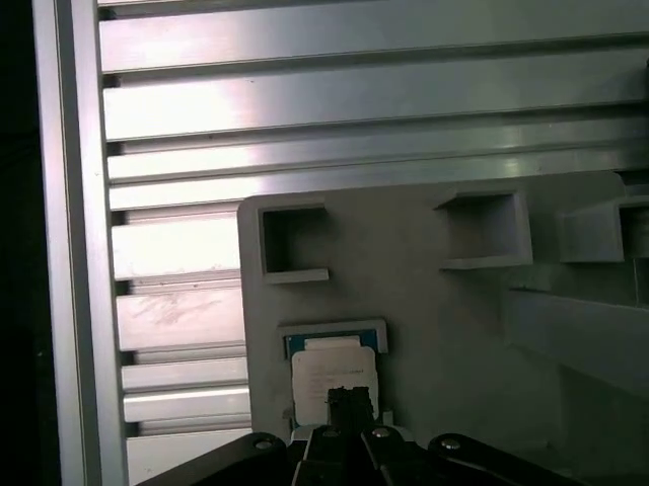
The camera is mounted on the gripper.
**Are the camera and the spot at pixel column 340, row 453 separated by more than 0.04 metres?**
Yes

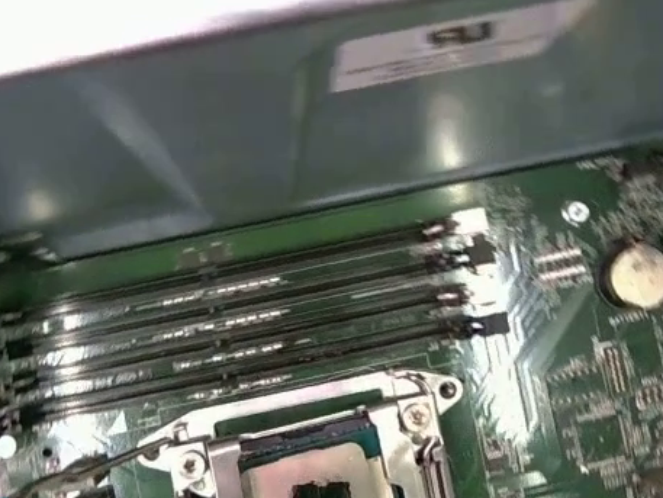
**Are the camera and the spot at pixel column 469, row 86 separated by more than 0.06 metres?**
Yes

